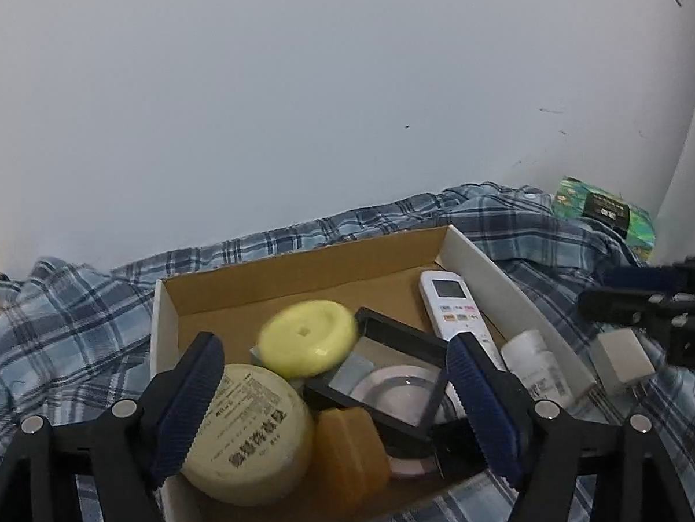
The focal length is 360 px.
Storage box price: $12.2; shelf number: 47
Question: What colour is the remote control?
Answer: The remote control is white.

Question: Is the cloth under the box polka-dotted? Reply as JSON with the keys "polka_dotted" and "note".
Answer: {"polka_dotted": false, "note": "The cloth has a plaid pattern, not polka dots."}

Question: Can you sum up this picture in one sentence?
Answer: A robot gripper is held over an open cardboard box of assorted items, which sits on a rumpled plaid cloth in front of a plain pale wall.

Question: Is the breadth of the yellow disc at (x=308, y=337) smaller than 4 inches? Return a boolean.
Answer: true

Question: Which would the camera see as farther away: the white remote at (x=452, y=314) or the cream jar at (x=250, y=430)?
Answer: The farther one is the white remote.

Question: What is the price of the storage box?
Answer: $12.2

